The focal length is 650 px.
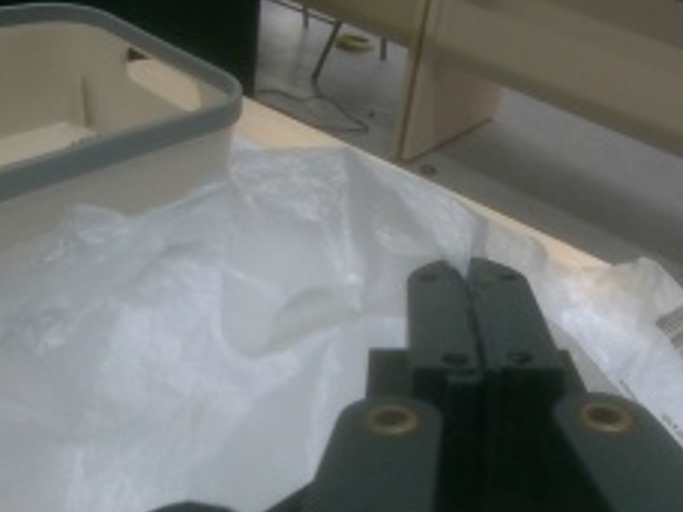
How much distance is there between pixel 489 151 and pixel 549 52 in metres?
0.609

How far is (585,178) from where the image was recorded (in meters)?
2.094

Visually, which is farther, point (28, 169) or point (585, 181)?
point (585, 181)

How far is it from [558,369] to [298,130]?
1.805ft

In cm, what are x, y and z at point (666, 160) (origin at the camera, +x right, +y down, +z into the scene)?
(119.2, -35.3, 228.7)

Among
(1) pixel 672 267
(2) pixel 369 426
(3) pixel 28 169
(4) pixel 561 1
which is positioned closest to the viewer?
(2) pixel 369 426

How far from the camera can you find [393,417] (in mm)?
71

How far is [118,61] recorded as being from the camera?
48.0cm

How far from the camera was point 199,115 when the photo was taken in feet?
1.217

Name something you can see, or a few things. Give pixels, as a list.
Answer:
- bag (142, 345)

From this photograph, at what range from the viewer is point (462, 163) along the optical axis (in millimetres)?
2064

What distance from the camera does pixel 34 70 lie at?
487mm

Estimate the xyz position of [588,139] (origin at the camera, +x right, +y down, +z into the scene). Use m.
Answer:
(0.915, -0.433, 2.339)

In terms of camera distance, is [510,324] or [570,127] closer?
[510,324]

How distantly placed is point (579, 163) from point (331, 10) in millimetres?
967

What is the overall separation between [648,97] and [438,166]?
2.309 ft

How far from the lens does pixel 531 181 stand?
2025 millimetres

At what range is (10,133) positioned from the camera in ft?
1.622
